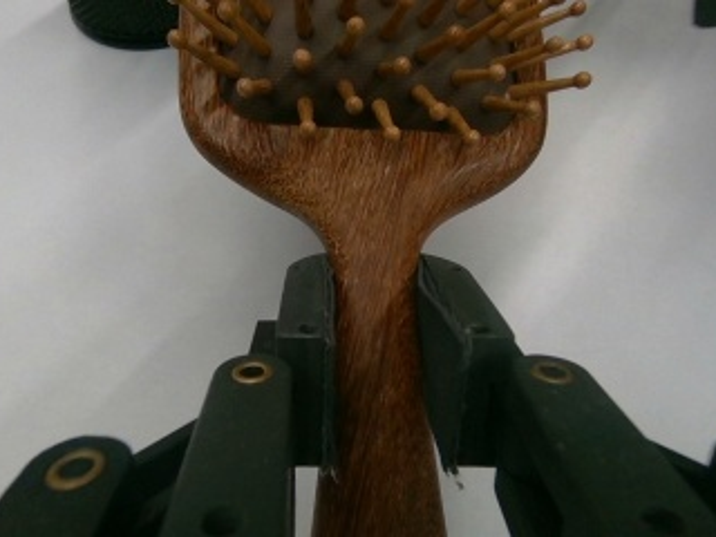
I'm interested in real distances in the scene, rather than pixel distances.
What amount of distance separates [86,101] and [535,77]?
183 millimetres

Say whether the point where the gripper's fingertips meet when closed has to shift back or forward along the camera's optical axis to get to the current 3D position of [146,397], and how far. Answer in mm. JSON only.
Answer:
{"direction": "forward", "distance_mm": 26}

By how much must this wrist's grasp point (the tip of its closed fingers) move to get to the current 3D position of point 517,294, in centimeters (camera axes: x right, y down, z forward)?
(4.9, 0.1, 4.4)

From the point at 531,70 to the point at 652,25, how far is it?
0.566 ft

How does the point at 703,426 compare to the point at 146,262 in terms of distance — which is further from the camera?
the point at 146,262

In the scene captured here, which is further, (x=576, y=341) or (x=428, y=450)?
(x=576, y=341)

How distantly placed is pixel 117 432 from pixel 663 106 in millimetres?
225

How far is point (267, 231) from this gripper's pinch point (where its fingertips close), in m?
0.066

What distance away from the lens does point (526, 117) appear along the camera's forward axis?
0.302 feet

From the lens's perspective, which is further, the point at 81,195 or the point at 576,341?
the point at 81,195

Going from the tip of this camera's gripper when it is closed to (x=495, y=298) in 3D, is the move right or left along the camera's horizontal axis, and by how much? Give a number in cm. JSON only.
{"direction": "right", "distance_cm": 4.2}

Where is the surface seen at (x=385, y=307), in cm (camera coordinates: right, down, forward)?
(0.5, 0.7, 8.9)

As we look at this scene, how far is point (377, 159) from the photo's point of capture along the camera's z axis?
91 mm

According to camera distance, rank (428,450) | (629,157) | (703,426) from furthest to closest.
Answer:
(629,157)
(703,426)
(428,450)

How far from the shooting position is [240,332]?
150mm

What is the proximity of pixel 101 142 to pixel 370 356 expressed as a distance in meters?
0.158

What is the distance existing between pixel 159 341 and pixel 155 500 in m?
0.095

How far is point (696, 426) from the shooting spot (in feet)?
0.457

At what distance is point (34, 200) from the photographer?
17.1 centimetres

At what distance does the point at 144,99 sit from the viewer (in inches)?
7.72

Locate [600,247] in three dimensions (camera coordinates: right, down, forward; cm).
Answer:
(8.0, -0.7, 16.6)

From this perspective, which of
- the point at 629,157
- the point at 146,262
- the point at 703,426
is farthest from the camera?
the point at 629,157

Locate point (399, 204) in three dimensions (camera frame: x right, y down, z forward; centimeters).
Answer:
(0.8, -1.2, 9.2)

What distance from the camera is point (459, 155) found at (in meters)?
0.093

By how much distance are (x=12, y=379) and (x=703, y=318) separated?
8.33 inches

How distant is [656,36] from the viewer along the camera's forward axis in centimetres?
21.4

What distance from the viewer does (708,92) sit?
7.81 inches
